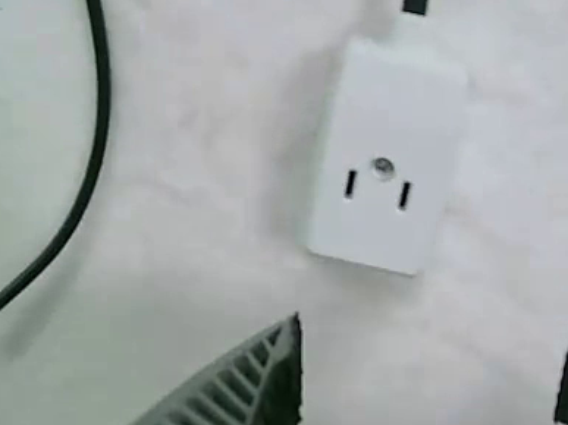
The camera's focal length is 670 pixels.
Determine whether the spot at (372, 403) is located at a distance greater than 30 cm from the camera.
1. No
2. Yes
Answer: 1
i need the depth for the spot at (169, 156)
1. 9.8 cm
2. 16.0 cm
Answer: 2
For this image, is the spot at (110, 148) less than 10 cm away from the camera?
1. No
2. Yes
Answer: 1
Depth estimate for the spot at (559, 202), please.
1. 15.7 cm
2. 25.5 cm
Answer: 1
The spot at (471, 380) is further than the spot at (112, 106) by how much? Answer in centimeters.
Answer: 2.4 cm
